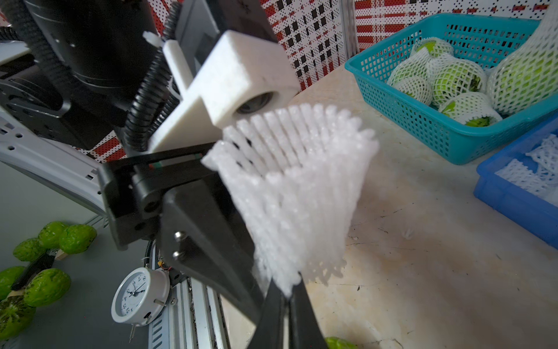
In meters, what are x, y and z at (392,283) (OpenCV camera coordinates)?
(0.154, 0.144, 0.269)

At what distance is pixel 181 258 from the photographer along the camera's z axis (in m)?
0.125

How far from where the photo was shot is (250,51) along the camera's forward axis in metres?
0.069

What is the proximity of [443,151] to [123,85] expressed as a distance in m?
0.437

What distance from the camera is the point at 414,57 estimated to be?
42.8 cm

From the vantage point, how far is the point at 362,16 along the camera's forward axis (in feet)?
2.191

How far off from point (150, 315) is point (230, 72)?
0.443 meters

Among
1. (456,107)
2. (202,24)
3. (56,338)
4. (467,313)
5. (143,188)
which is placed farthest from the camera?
(56,338)

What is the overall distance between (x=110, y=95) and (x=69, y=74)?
1.20 inches

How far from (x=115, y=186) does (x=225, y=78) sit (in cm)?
7.5

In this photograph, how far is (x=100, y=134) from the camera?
0.558ft

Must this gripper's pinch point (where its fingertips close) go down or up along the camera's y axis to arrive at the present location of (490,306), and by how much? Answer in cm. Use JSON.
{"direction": "down", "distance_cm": 9.5}

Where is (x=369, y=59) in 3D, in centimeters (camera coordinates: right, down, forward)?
(22.4, -26.4, 49.5)

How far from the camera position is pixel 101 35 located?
0.347ft

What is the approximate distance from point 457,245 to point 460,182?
0.105 metres

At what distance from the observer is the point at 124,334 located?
1.183 feet

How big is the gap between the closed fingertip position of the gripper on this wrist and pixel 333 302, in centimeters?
23.5

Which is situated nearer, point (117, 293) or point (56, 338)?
point (117, 293)

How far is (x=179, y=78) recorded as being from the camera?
8.3 centimetres

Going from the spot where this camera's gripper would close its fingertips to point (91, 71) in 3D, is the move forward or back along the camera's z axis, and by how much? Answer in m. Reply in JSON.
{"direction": "forward", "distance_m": 0.023}

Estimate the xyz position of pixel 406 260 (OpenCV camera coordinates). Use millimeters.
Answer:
(180, 119, 280)

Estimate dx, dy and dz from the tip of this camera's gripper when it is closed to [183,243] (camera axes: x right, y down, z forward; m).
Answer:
(-0.061, -0.009, 0.026)

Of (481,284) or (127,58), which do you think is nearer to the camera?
(127,58)

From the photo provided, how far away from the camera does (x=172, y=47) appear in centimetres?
8.4

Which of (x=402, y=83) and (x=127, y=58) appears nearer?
(x=127, y=58)

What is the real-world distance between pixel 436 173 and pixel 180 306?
1.660 ft

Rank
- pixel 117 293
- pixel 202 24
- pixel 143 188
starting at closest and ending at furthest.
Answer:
pixel 202 24
pixel 143 188
pixel 117 293
